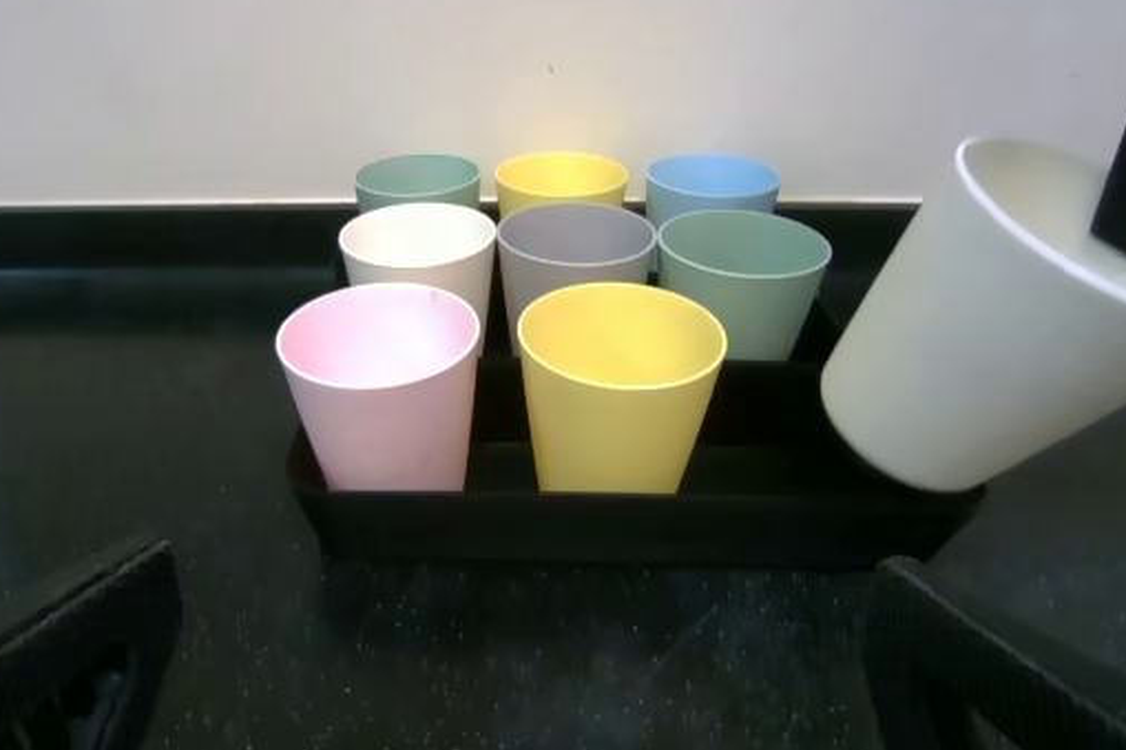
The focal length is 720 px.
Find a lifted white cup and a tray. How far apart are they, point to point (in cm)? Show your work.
Lifted white cup: at (1007, 324), depth ≈ 18.1 cm
Tray: at (631, 523), depth ≈ 26.6 cm
Difference across the image ≈ 10.4 cm
Depth difference = 26.6 - 18.1 = 8.5 cm
Straight-line distance = √(difference across the image² + depth difference²) = √(10.4² + 8.5²) = 13.4 cm
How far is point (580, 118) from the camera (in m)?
0.492
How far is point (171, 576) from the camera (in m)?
0.098
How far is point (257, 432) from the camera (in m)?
0.369
